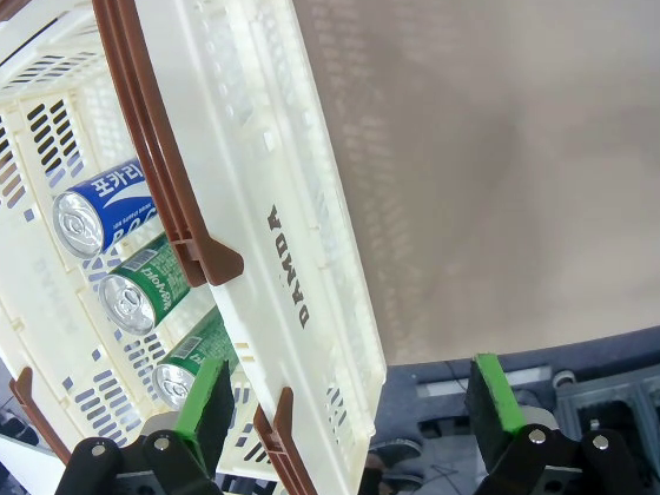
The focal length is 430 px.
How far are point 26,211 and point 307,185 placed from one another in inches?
9.76

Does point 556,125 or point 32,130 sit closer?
point 556,125

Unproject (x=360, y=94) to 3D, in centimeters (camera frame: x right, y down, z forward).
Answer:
(2.3, -11.5, 30.8)

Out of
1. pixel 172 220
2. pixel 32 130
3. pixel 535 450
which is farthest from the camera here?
pixel 32 130

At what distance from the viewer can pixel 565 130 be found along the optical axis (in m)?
0.28

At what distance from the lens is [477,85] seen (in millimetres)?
284

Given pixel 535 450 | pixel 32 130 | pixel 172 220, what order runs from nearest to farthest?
pixel 535 450
pixel 172 220
pixel 32 130

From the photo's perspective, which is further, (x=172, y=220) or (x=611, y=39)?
(x=611, y=39)

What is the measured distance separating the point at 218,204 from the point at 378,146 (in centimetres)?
19.1

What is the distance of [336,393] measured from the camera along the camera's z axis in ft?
0.88

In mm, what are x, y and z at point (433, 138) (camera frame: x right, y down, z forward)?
(78, -82, 309)

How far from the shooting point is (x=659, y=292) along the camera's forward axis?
31.1 cm

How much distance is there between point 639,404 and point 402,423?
36.21 inches

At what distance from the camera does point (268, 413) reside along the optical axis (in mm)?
191

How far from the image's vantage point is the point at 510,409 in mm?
102

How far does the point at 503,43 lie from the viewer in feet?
0.87

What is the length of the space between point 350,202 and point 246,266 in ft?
0.61

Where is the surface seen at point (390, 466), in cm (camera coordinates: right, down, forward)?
(27.7, 98.0, 173.8)

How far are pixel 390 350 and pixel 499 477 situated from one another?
0.33 m

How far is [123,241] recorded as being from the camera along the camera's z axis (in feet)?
1.05

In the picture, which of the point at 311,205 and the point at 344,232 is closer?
the point at 311,205

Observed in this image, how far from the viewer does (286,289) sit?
21.5 centimetres

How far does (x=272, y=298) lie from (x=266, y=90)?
4.38 inches
